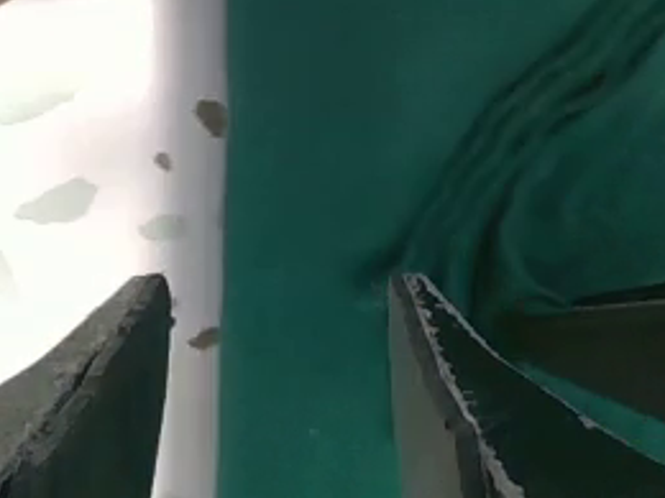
1. Please report the distance between the lens and the point at x=213, y=328. Use centimetres.
24.7 cm
2. I'd like to know the distance between the point at x=364, y=269 and the point at x=118, y=425. Use centimetres.
11.9 cm
3. Where along the depth axis is the point at x=85, y=292, counting from the camera? Use centimetres.
22.5 cm
4. Is the point at x=159, y=180 more remote from the camera than the point at x=78, y=435? (Y/N)
Y
